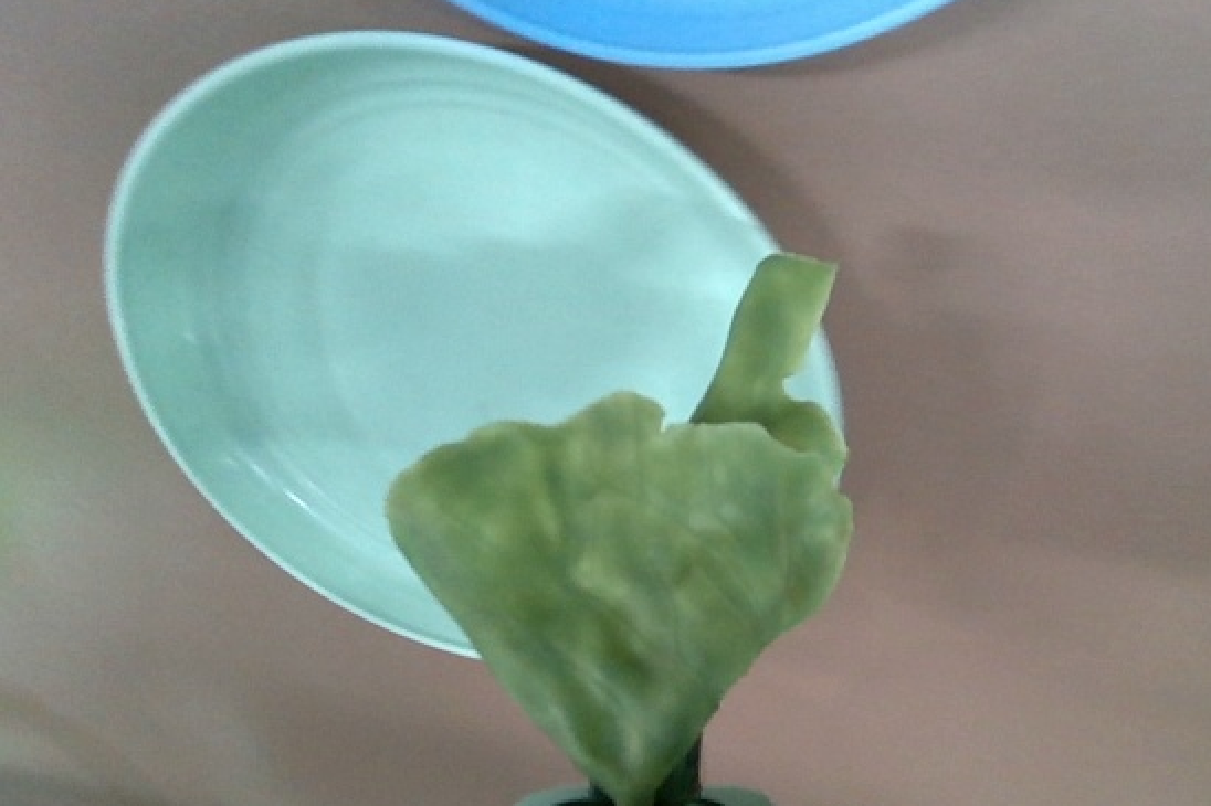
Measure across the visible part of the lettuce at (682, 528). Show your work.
Actual size ≈ 7.1 cm
Edges: (493, 671), (829, 419)
Apparent size = √((829 − 493)² + (671 − 419)²) = 420 px
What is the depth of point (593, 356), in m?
0.234
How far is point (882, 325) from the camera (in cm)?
22.0
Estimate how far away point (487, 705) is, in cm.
34.9
